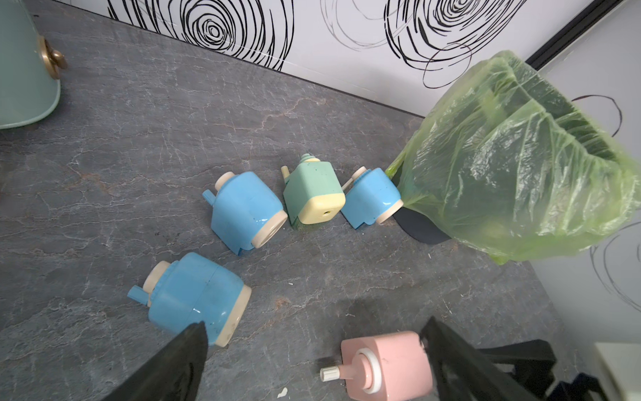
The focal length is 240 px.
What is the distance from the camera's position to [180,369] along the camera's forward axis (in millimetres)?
77

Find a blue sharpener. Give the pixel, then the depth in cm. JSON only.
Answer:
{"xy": [195, 296], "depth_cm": 18.0}

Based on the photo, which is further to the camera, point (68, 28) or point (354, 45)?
point (354, 45)

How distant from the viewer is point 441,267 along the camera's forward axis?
0.439 m

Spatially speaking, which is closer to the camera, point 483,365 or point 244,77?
point 483,365

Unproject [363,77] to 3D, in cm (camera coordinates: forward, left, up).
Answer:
(59.7, -10.8, 29.0)

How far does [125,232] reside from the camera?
250 mm

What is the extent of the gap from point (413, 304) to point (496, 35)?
0.621 metres

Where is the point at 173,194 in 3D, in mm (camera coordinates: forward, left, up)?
(290, 185, 7)

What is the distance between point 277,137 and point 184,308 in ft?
0.977

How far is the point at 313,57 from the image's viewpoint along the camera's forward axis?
0.531 meters

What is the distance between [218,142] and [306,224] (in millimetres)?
180

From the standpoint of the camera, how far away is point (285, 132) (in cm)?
42.6

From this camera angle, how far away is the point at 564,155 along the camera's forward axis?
241mm

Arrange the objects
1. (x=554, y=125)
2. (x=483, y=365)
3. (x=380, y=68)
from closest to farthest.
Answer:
(x=483, y=365) < (x=554, y=125) < (x=380, y=68)

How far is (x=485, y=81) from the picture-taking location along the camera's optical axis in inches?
11.04

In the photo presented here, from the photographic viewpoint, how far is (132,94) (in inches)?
12.91

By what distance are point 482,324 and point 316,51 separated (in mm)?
596
